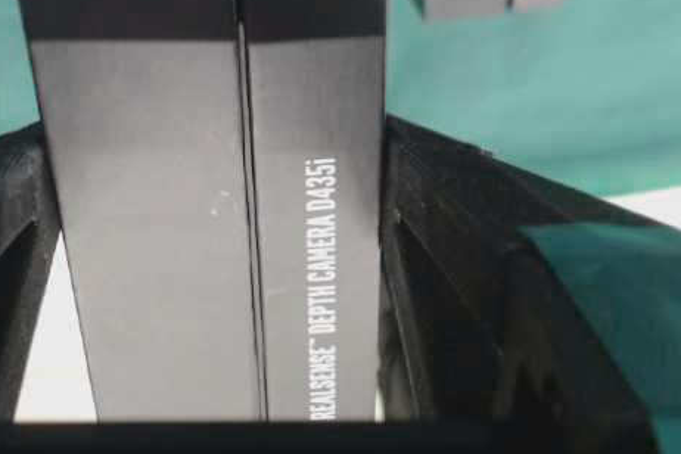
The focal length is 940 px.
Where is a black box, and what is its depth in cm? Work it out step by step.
Location: (193, 49)
Endpoints: (37, 87), (385, 87)
Size in the image = 385 - 37 = 348 px
Physical size ≈ 5.2 cm
Depth = focal length · physical size / size in the image = 940 · 5.2 / 348 = 14.0 cm
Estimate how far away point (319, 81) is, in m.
0.141
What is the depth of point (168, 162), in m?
0.148
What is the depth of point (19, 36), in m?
0.461
